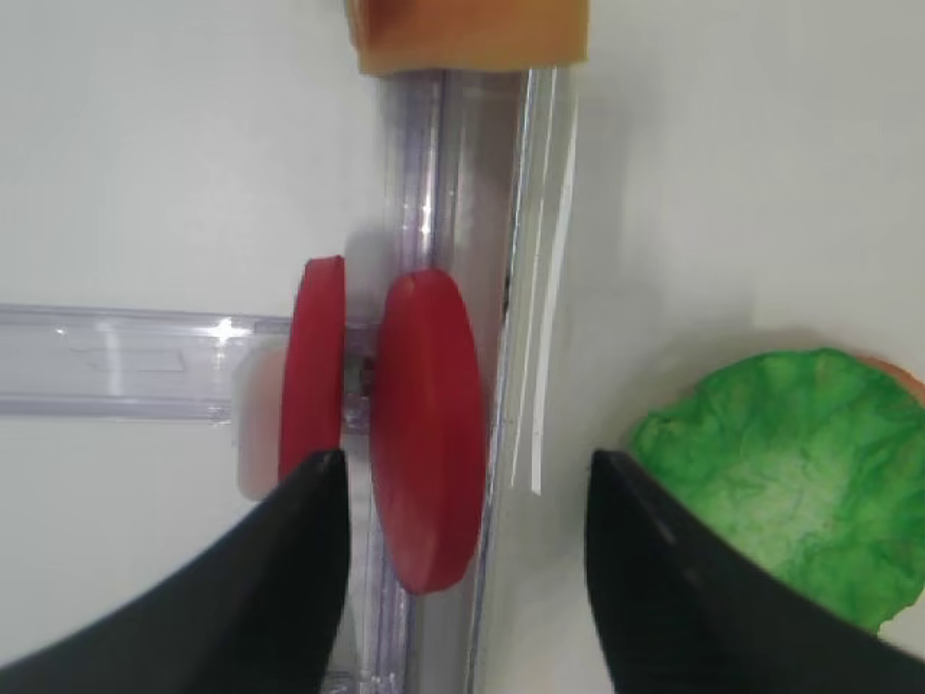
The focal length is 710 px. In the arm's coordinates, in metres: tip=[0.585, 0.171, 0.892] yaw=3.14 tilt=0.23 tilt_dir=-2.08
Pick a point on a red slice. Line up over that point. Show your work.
Red slice: pixel (428, 441)
Spot straight below the gripper: (450, 418)
Gap right in the image ≈ -0.004 m
Gap up in the image ≈ -0.006 m
Image right, in the arm's axes = (cos(yaw), sin(yaw)) = (cos(3.14), sin(3.14)) = (-1.000, 0.002)
Image up, in the arm's axes = (-sin(yaw), cos(yaw)) = (-0.002, -1.000)
Move = gap right × image right + gap up × image up = -0.004 × (-1.000, 0.002) + (-0.006) × (-0.002, -1.000) = (0.004, 0.006) m
Goal = tip + move = (0.585, 0.171) + (0.004, 0.006) = (0.589, 0.177) m
Length of the move = √(0.004² + 0.006²) = 0.007 m
Lined up before moving (within 0.02 m)? 0.007 < 0.02, so yes
